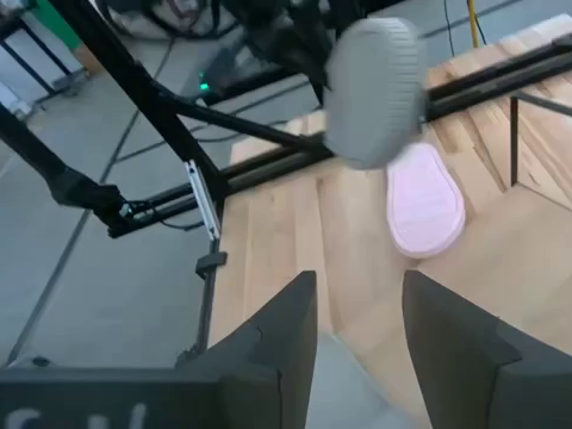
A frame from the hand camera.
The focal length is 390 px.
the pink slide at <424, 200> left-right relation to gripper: Right
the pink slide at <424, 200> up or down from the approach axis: Down
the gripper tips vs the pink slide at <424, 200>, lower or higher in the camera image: Lower
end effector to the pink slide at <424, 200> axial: 39.6 centimeters
